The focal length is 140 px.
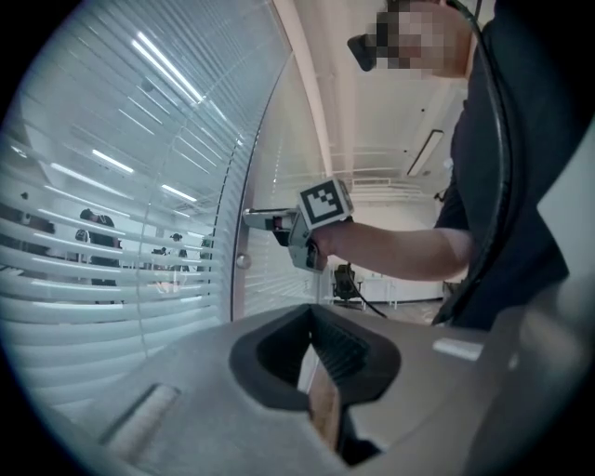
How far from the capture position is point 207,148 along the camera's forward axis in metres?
0.207

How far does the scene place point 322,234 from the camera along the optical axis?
0.221 m

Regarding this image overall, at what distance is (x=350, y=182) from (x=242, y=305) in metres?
3.604

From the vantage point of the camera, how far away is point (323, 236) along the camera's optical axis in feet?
0.728

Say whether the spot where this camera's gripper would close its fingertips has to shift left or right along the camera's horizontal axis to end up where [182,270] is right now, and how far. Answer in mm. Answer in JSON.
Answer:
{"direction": "left", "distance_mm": 191}

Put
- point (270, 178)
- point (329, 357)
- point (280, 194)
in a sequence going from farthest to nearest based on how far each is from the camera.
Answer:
1. point (280, 194)
2. point (270, 178)
3. point (329, 357)

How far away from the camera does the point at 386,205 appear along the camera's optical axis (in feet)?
11.154

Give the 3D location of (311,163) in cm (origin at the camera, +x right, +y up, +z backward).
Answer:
(8.4, 59.4, -107.7)

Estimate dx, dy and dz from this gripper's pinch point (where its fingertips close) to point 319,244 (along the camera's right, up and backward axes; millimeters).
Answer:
(21, 39, -122)

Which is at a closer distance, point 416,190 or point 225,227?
point 225,227

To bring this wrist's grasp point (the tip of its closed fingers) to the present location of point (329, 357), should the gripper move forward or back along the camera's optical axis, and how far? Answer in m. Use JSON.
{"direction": "back", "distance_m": 0.033}

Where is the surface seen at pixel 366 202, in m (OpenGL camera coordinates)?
(1.742, 0.891, -3.517)

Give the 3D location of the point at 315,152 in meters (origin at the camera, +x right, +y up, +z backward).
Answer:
(0.136, 0.806, -1.253)

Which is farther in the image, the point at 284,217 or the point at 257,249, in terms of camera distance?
the point at 257,249

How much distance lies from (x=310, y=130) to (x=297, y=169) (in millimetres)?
617

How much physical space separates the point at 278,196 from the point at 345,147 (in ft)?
9.550

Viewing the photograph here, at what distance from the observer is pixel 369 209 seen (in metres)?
3.491

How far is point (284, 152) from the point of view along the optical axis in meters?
0.543

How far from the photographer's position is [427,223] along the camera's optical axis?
297.5 centimetres

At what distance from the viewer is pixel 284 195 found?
55.4 centimetres

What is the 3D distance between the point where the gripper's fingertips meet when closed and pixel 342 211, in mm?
131

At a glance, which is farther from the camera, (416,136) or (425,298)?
(425,298)

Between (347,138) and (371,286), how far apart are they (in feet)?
10.977

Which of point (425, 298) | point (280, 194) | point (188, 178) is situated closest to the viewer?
point (188, 178)

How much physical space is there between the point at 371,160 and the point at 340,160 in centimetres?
71.5

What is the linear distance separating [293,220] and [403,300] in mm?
4023

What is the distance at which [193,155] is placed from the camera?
18.3 cm
